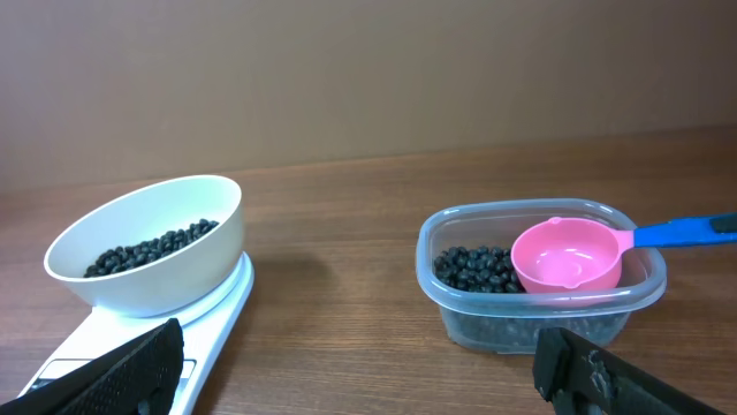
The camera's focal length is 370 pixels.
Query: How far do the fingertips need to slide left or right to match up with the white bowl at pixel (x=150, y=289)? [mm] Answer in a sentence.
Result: That's 165 mm left.
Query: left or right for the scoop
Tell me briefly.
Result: Right, judging by the image.
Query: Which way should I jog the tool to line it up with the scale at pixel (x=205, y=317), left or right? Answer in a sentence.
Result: That's left.
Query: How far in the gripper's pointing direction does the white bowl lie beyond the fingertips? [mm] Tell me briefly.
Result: Close to 158 mm.
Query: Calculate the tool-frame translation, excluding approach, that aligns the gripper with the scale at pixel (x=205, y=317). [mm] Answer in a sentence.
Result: Move 142 mm left and 155 mm down.
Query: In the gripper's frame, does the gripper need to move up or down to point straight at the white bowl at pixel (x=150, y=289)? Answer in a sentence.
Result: Move down.
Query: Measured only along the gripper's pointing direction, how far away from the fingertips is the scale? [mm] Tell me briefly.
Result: Around 185 mm forward.
